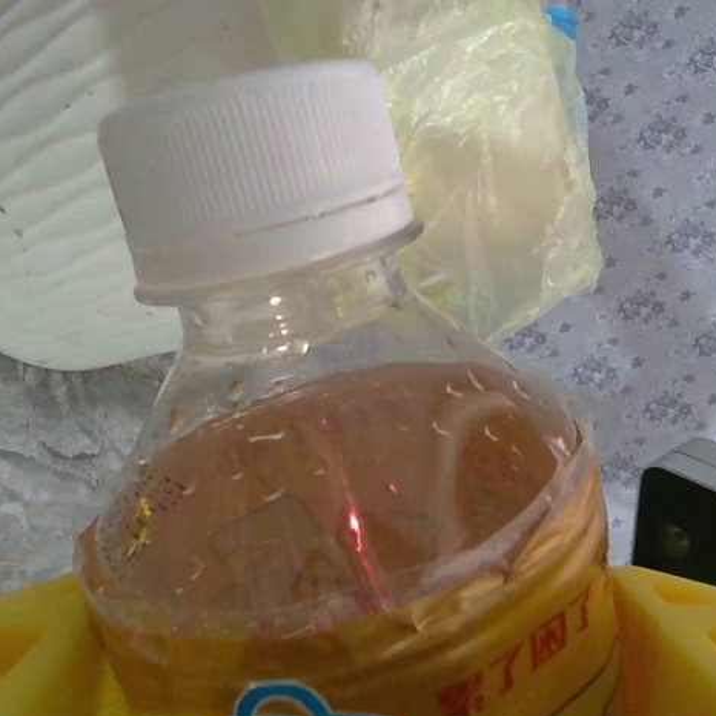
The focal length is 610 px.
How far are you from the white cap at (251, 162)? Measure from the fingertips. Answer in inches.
That's about 2.6 inches.
